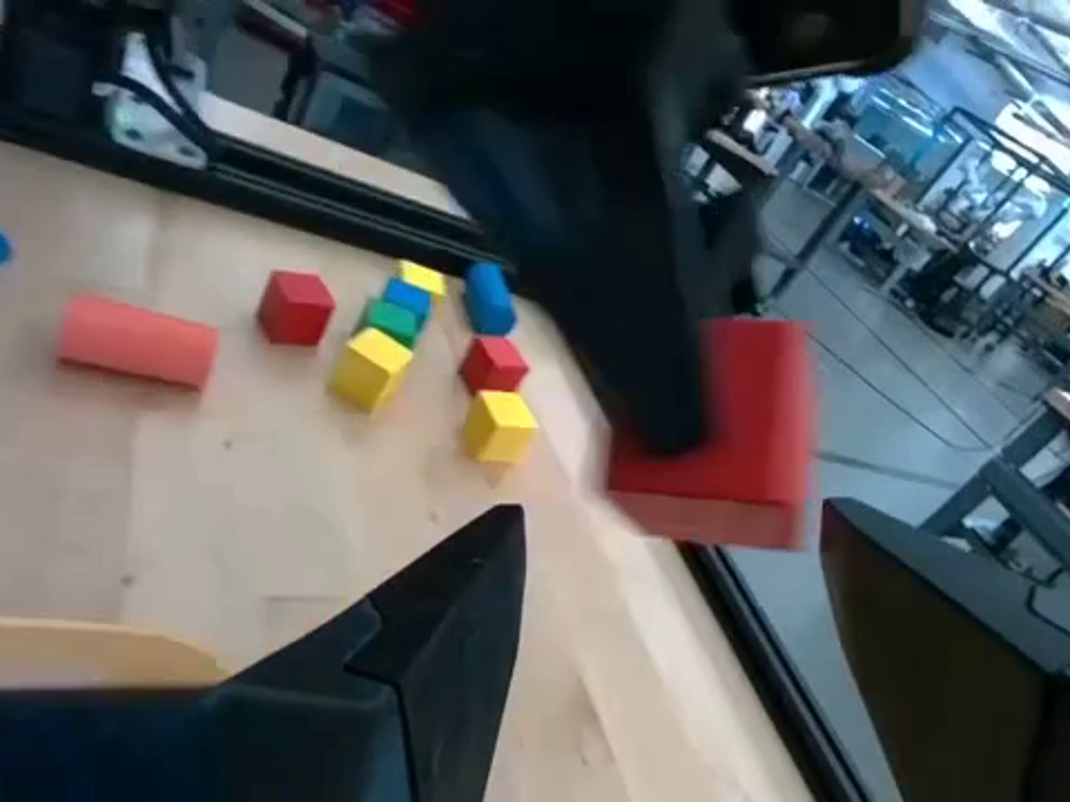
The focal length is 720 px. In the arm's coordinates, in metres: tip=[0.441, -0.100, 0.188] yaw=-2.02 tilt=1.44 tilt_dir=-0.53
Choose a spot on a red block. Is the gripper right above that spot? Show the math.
Red block: at (736, 433)
Going straight down, the gripper lands at: (666, 525)
Gap right in the image: about 0.003 m
Gap up in the image: about 0.006 m
Image right, in the arm's axes = (cos(yaw), sin(yaw)) = (cos(-2.02), sin(-2.02)) = (-0.434, -0.901)
Image up, in the arm's axes = (-sin(yaw), cos(yaw)) = (0.901, -0.434)
Move = gap right * image right + gap up * image up = 0.003 * (-0.434, -0.901) + 0.006 * (0.901, -0.434) = (0.004, -0.005) m
Target = tip + move = (0.441, -0.100) + (0.004, -0.005) = (0.445, -0.105) m
Length of the move = sqrt(0.004^2 + (-0.005)^2) = 0.006 m
Lined up (within 0.02 m)? 0.006 < 0.02, so yes
